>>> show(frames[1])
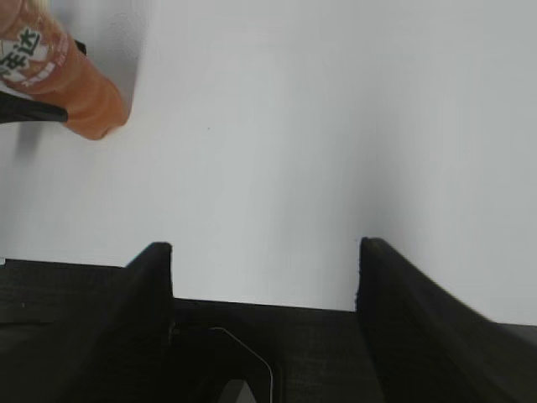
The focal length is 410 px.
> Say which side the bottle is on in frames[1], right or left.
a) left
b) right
a
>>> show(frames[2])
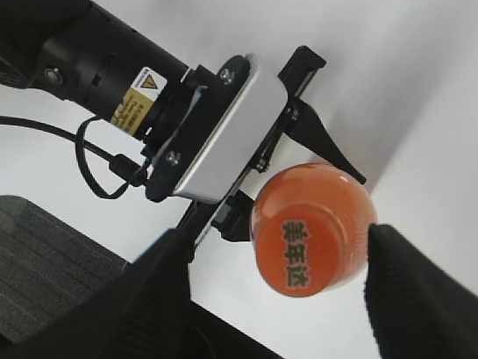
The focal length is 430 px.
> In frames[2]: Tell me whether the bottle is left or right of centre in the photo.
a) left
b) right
b
